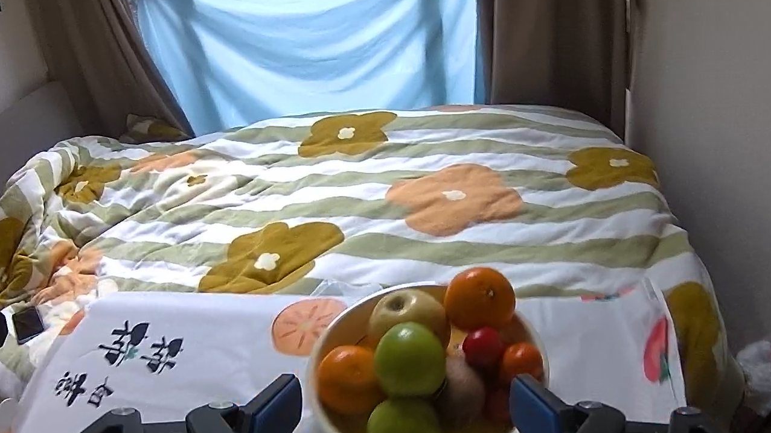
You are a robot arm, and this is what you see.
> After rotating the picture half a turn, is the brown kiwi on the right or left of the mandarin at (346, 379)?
Left
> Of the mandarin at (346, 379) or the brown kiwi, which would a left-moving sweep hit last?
The mandarin
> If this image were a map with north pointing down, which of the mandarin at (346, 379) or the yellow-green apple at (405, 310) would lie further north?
The mandarin
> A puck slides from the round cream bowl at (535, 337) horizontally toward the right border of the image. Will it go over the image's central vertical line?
No
